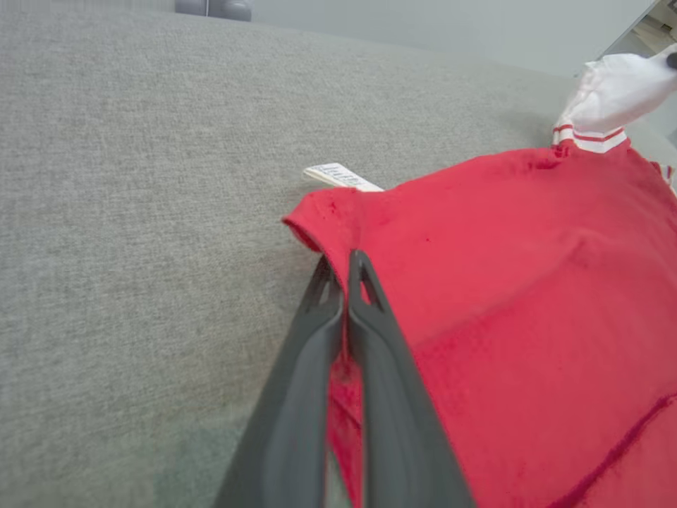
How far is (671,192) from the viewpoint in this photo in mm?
314

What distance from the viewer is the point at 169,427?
0.349ft

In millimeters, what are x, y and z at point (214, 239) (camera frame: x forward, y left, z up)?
(141, 51, 6)

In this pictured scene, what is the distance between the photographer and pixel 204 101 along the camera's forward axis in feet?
0.58

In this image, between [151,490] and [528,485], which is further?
[528,485]

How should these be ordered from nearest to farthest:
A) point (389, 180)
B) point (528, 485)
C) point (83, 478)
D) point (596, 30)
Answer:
point (83, 478)
point (528, 485)
point (389, 180)
point (596, 30)

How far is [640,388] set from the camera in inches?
7.44

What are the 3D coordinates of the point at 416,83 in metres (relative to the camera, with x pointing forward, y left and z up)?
(0.271, -0.063, 0.137)

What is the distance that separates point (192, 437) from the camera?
0.353ft

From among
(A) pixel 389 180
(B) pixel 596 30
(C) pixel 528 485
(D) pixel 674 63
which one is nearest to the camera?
(C) pixel 528 485

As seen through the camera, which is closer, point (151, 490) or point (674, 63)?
point (151, 490)

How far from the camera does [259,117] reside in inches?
7.25

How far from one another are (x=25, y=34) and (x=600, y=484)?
13.73 inches

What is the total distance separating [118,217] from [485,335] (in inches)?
6.69

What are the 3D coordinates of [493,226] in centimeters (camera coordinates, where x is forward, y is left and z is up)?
(20.5, -9.3, 1.6)

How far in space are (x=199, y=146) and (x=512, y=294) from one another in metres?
0.17

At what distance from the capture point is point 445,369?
0.498ft

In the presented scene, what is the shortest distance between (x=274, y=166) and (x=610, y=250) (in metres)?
0.22

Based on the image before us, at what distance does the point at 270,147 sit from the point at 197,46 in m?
0.09

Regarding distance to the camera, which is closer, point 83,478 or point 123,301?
point 83,478

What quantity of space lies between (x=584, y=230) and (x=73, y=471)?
0.28 m

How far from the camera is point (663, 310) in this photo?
22.7cm

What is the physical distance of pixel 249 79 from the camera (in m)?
0.20
